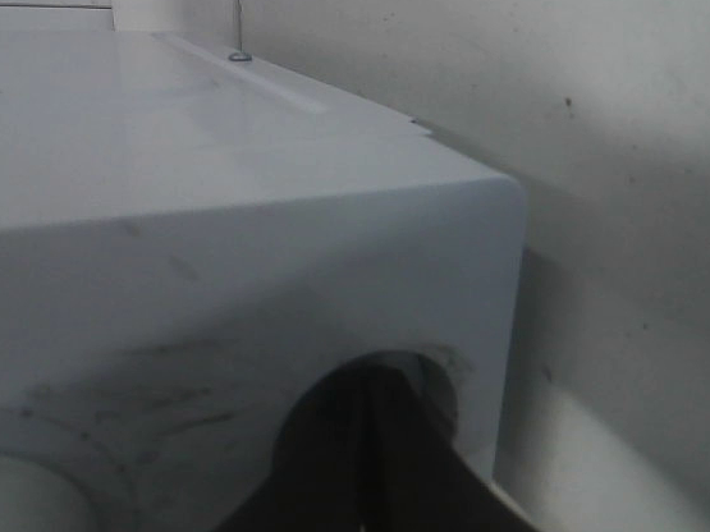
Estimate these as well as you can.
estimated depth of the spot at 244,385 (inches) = 4
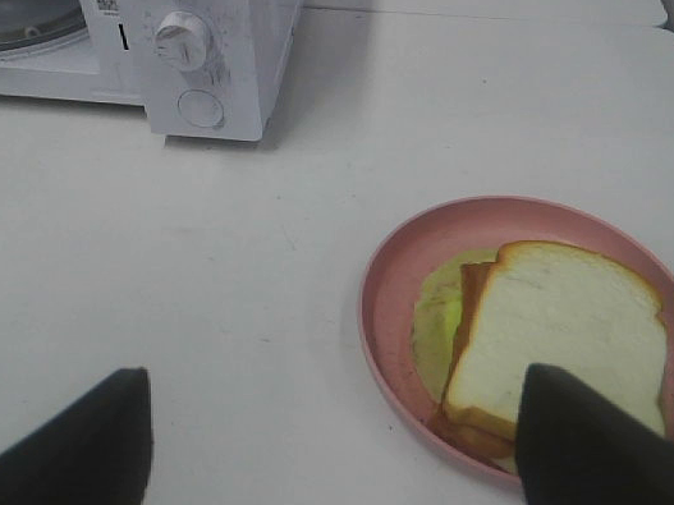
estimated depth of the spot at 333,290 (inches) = 17
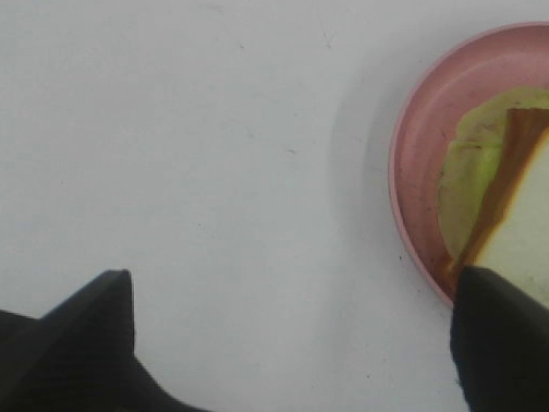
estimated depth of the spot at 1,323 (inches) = 13
